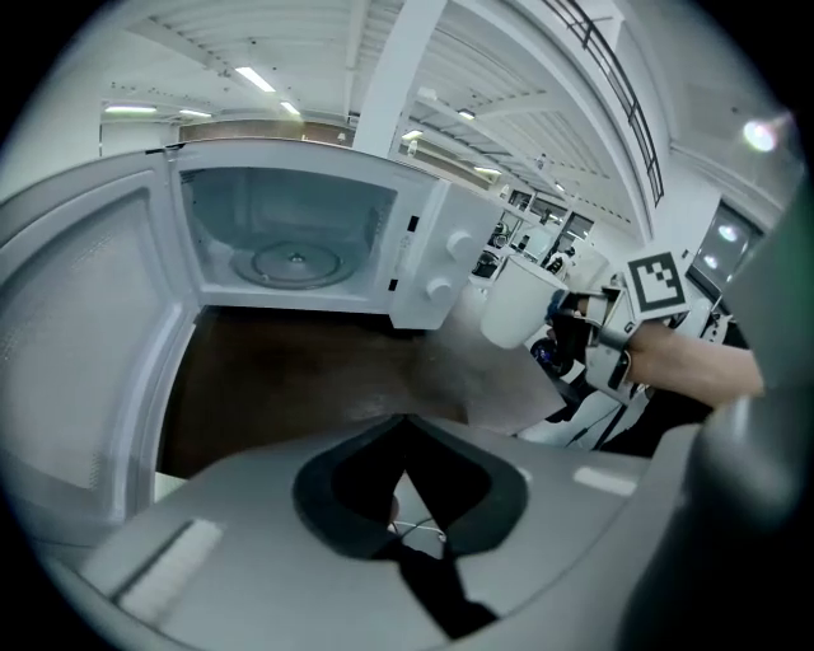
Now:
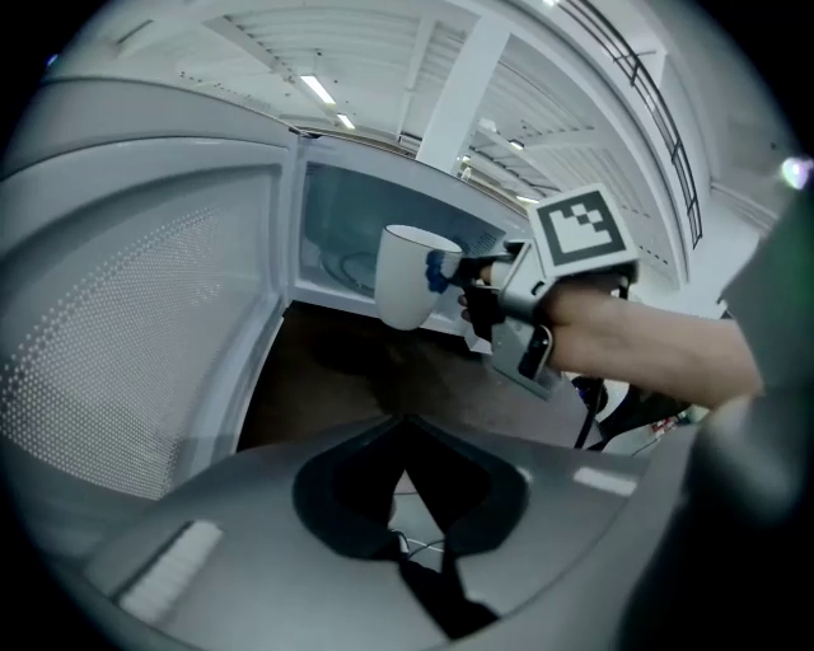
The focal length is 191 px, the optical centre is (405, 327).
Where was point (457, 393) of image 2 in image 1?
[376, 377]
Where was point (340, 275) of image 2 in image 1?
[249, 273]
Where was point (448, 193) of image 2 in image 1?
[317, 162]
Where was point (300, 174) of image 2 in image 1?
[175, 186]
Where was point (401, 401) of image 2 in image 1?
[307, 393]
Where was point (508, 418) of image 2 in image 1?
[441, 397]
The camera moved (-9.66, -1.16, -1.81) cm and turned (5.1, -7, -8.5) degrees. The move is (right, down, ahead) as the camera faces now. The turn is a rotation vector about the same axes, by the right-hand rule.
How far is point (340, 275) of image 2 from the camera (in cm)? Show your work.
Same point in image 1: (249, 273)
Lens distortion: too large to triangulate
Estimated depth ≈ 32.4 cm
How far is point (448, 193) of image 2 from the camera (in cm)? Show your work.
Same point in image 1: (317, 162)
Lens distortion: too large to triangulate
Estimated depth ≈ 19.6 cm
